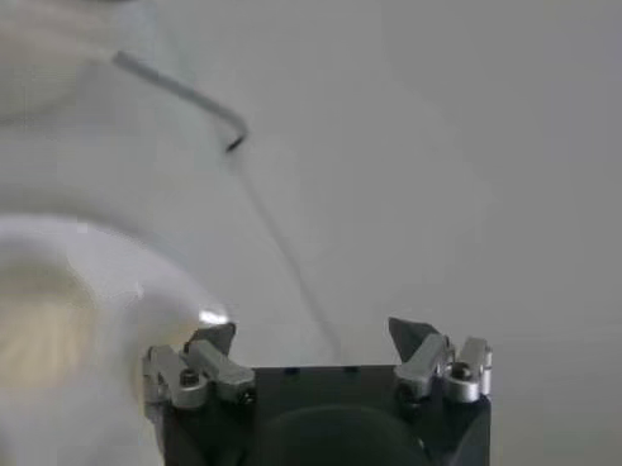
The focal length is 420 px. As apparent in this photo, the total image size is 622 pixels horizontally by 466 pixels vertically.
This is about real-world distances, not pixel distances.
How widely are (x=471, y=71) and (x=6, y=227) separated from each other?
0.458 metres

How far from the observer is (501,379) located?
46.2cm

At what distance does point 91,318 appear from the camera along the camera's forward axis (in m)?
0.313

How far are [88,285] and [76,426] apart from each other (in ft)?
0.337

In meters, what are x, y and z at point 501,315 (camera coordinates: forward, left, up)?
(0.458, -0.208, -0.091)

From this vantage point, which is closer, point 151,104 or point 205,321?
point 205,321

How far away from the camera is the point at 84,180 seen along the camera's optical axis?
0.388 m

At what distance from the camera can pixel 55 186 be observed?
359mm

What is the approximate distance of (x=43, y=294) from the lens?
0.292 m

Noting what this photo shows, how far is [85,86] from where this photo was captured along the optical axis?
0.457 metres

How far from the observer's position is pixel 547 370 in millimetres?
441

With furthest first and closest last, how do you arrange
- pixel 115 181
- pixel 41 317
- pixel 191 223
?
pixel 191 223
pixel 115 181
pixel 41 317

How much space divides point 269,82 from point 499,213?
13.48 inches

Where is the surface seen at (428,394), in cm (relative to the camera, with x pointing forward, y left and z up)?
(15.2, -4.3, -5.9)

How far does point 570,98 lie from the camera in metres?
0.415

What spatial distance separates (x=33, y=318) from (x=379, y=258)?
36.8cm

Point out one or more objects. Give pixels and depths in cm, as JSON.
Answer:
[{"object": "white plate", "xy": [155, 274], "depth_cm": 36.4}]

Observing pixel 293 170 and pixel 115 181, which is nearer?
pixel 115 181
